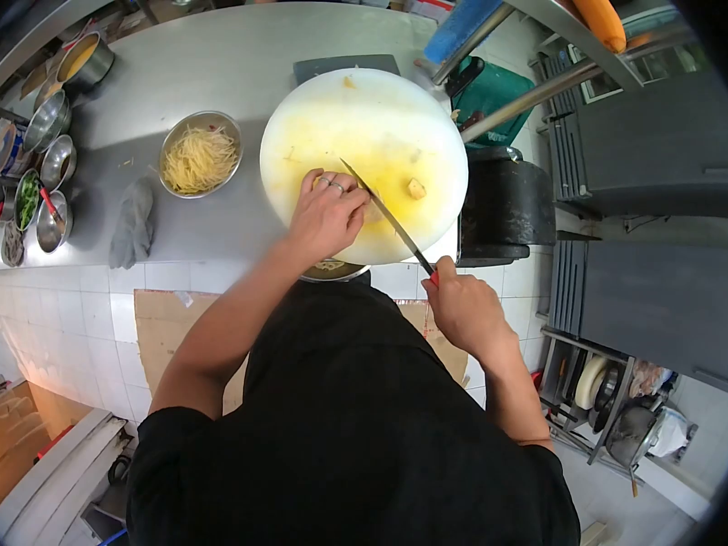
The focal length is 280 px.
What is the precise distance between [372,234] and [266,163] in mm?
208

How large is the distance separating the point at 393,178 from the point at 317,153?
132mm

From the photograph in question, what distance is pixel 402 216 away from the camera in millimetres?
463

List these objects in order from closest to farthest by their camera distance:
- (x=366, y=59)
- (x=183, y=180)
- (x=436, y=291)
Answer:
(x=436, y=291)
(x=183, y=180)
(x=366, y=59)

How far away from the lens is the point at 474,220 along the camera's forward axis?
0.867m

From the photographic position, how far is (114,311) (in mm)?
1072

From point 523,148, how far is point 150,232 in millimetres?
2116

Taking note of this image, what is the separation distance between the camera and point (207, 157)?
42.0 centimetres

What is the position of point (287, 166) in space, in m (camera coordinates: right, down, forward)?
(-0.120, -0.172, 0.415)

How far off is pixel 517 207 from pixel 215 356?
69.4 centimetres

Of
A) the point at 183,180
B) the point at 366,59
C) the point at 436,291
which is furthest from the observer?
the point at 366,59

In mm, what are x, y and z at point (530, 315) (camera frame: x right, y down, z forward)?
(1147, 283, 1673)

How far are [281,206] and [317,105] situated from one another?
0.190 m

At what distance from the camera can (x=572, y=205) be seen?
141.0 centimetres

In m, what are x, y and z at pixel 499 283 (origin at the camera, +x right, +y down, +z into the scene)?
(0.854, 0.060, 1.624)

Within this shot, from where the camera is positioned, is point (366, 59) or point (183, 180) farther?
point (366, 59)

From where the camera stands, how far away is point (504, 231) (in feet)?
2.142

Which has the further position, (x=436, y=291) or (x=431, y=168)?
(x=431, y=168)

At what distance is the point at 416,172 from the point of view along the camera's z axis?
1.492ft

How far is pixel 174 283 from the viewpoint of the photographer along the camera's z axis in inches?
46.43

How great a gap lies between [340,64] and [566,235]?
59.47 inches

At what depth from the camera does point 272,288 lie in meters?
0.352
